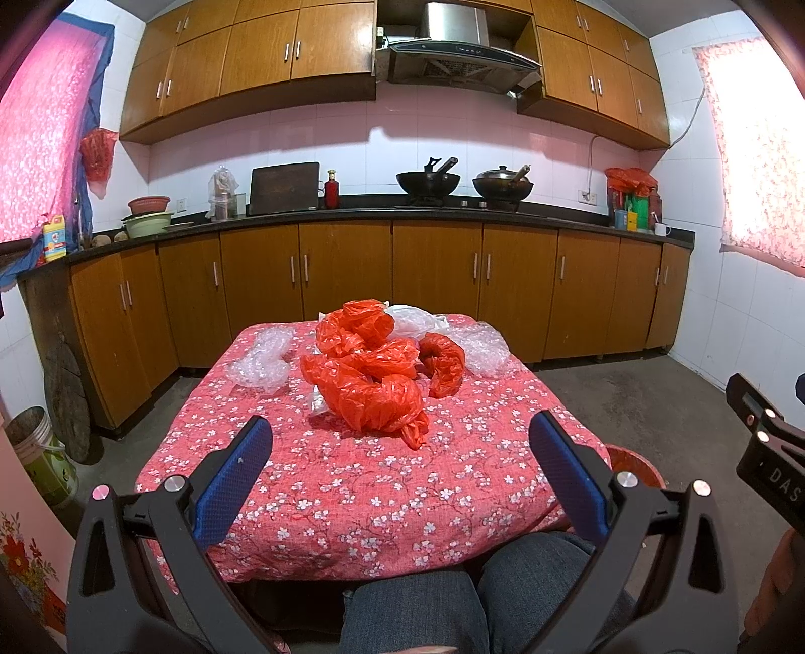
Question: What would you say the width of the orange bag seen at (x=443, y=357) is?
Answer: 6.0 centimetres.

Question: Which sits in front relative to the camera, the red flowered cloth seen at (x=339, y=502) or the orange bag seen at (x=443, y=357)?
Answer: The red flowered cloth.

